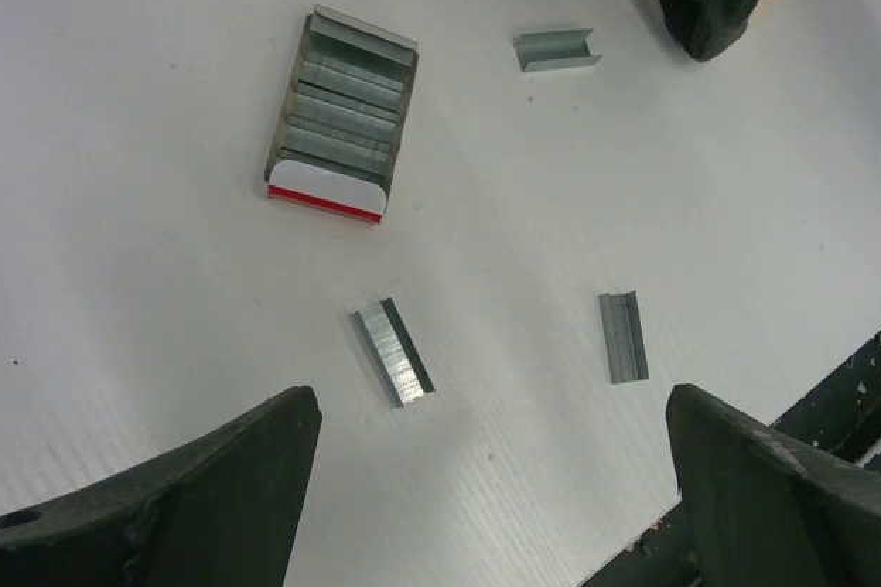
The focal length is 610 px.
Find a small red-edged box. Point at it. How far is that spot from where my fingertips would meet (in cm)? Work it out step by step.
Where the fingertips would meet: at (492, 400), depth ≈ 14.9 cm
Small red-edged box: at (338, 130), depth ≈ 21.1 cm
Forward = object depth - fingertip depth = 21.1 - 14.9 = 6.2 cm
Right of the fingertips ≈ -5.4 cm
Down from the fingertips ≈ -8.5 cm
Distance = sqrt(forward^2 + right^2 + down^2) = sqrt(6.2^2 + (-5.4)^2 + (-8.5)^2) = 11.8 cm
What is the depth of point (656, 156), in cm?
27.0
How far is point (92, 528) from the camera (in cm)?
6.9
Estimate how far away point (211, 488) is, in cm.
9.3
